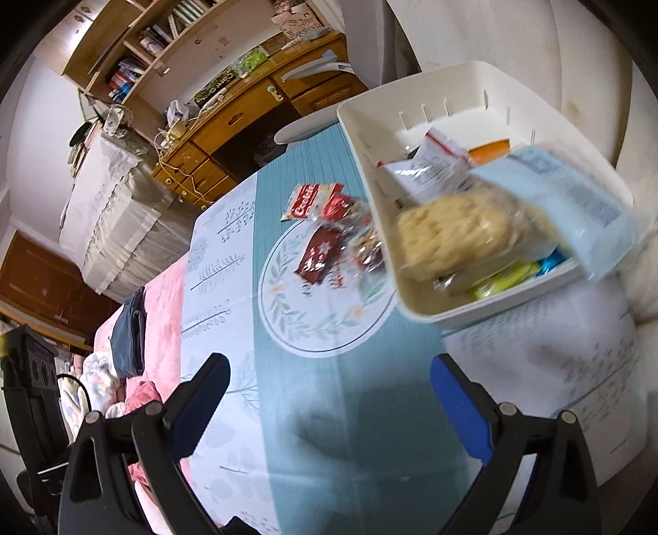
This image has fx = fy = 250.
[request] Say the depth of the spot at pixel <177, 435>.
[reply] 6 centimeters
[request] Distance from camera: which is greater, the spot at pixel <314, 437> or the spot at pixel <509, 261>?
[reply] the spot at pixel <314, 437>
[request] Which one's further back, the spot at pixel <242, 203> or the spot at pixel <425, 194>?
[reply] the spot at pixel <242, 203>
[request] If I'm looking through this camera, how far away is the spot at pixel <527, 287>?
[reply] 12 centimeters
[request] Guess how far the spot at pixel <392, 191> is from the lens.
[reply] 23 centimeters
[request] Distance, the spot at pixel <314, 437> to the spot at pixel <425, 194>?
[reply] 27 centimeters
